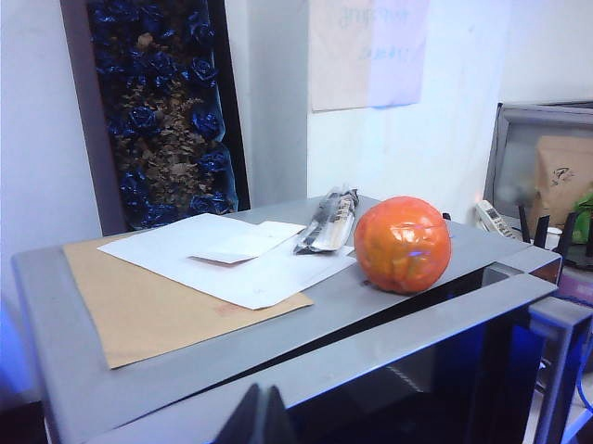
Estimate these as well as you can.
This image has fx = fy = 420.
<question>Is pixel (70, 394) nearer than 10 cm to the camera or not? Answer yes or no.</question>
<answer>No</answer>
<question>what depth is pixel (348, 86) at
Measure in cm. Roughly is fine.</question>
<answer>Approx. 75 cm</answer>
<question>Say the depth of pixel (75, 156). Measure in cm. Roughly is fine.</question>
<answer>Approx. 70 cm</answer>
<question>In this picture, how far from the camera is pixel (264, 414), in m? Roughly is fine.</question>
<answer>Approx. 0.09 m</answer>
